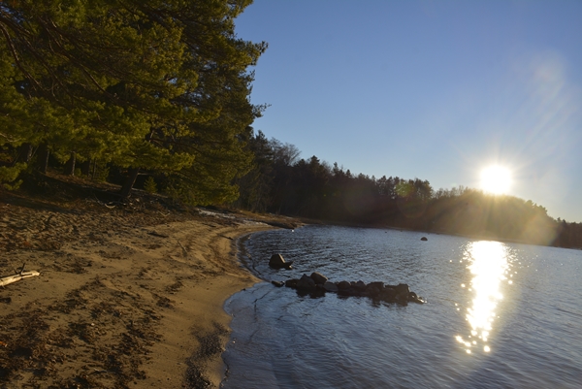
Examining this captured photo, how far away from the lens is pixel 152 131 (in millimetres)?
21422

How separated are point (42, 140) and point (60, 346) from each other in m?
8.53

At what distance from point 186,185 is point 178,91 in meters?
11.1

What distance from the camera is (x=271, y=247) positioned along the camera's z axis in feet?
94.2

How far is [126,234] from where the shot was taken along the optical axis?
15.6 m

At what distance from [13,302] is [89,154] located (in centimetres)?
633

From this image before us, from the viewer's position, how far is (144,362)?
20.3 ft

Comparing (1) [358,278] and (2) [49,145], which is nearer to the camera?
(2) [49,145]

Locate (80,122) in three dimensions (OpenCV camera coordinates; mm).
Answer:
(-5397, -1845, 9555)

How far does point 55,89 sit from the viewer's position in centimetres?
1140

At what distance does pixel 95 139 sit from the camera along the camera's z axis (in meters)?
9.78

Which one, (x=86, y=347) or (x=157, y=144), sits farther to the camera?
(x=157, y=144)

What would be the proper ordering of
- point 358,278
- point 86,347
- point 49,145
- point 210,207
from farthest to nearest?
point 210,207, point 358,278, point 49,145, point 86,347

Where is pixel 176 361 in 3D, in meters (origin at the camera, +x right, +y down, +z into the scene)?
(-2.05, 2.98, 6.64)

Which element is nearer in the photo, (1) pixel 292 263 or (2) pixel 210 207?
(1) pixel 292 263

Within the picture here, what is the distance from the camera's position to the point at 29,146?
19.3 metres

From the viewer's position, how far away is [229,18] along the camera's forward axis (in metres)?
13.1

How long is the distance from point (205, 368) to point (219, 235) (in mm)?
21164

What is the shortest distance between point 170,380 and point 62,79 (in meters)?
8.48

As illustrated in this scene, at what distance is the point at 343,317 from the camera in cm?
1234

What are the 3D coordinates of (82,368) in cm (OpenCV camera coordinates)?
(-303, 253, 542)

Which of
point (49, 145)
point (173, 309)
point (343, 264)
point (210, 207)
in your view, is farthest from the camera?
point (210, 207)

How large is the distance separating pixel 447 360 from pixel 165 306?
24.2ft
